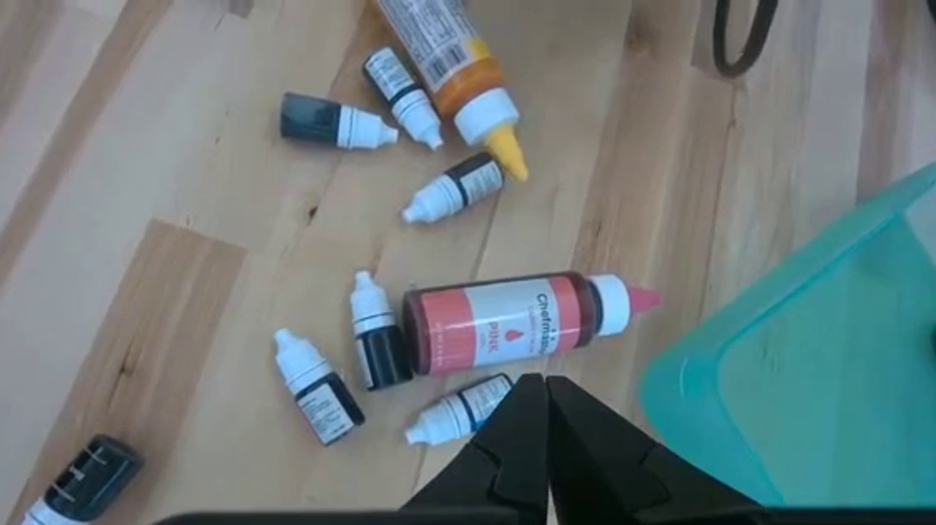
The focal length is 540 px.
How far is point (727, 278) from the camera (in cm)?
29.5
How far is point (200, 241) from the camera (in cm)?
21.9
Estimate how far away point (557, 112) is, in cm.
28.1
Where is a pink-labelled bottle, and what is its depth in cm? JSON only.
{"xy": [477, 324], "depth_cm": 21.2}
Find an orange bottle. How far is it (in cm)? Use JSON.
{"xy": [459, 67], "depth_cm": 23.3}
